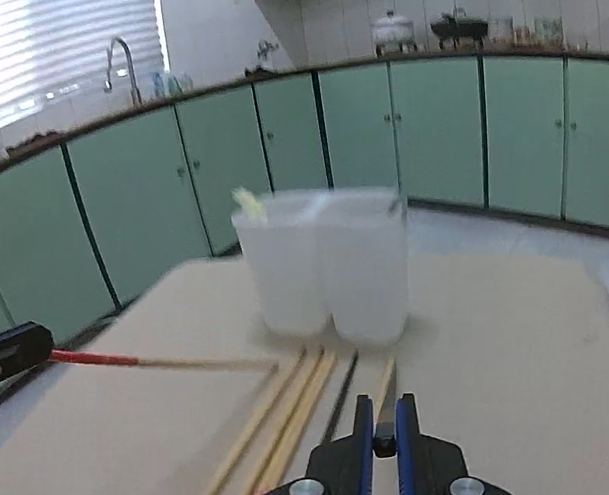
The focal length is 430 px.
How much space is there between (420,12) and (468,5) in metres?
0.31

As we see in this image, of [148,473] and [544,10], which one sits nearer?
[148,473]

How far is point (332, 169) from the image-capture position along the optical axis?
2443mm

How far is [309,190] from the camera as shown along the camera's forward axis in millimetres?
2368

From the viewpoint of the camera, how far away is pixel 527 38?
153.6cm

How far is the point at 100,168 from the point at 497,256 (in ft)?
4.87

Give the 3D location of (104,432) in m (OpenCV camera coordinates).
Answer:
(-0.192, 0.160, 0.335)

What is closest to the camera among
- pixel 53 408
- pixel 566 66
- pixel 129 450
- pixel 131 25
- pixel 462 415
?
pixel 462 415

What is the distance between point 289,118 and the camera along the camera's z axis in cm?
217.4

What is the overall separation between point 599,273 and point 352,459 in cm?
156.3

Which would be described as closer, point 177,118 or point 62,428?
point 62,428

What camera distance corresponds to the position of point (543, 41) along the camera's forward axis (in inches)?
56.61

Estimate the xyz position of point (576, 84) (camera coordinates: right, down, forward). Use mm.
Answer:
(1013, -676, 1325)

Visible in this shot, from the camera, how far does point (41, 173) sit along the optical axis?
1338 mm

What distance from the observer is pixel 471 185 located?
73.39 inches

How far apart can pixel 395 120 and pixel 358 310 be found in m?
1.83

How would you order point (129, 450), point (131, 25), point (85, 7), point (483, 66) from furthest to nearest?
point (131, 25), point (85, 7), point (483, 66), point (129, 450)

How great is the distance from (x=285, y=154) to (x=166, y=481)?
2.03 metres

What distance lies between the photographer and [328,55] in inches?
109.20

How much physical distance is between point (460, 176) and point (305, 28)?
5.676 ft

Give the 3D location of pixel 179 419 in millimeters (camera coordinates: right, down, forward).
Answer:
(-114, 143, 336)

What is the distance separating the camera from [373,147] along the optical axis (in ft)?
7.15

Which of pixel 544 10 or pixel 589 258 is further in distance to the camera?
pixel 544 10
